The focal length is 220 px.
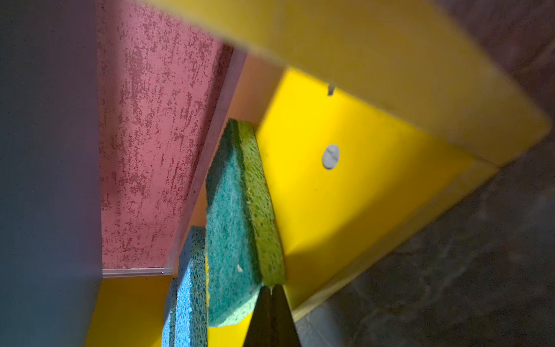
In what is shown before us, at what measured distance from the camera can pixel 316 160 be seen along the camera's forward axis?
0.309ft

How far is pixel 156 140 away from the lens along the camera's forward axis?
1.348 ft

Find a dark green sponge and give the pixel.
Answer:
(231, 219)

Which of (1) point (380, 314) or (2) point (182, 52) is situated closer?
(1) point (380, 314)

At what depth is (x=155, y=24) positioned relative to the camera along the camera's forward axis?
0.289 meters

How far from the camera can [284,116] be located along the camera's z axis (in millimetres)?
122

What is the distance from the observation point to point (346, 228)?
76 millimetres

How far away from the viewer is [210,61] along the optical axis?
0.343m

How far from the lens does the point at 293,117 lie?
0.373 ft

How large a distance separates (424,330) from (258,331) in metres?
0.048

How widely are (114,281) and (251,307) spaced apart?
0.426 metres

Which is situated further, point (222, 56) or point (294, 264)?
point (222, 56)

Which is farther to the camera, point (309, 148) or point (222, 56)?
point (222, 56)

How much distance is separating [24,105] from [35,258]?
4.10 inches

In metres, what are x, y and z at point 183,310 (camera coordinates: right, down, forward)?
(-0.098, 0.133, 0.222)

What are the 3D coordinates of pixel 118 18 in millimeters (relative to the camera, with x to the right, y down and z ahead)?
(-208, -190, 273)

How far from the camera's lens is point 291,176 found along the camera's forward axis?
0.355 feet
